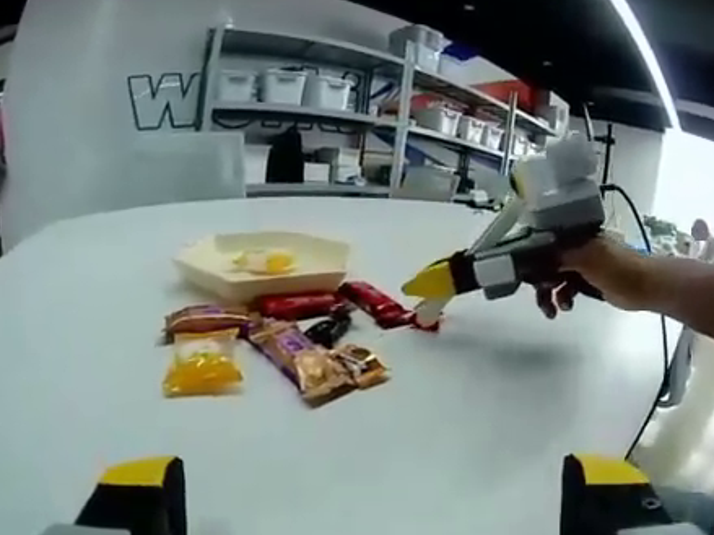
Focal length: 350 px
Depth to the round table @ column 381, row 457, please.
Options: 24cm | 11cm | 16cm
16cm

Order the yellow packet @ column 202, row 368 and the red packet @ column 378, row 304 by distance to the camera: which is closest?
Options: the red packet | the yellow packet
the yellow packet

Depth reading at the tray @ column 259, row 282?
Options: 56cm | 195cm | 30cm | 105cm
30cm

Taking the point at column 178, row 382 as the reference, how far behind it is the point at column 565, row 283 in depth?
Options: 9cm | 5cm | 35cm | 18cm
9cm

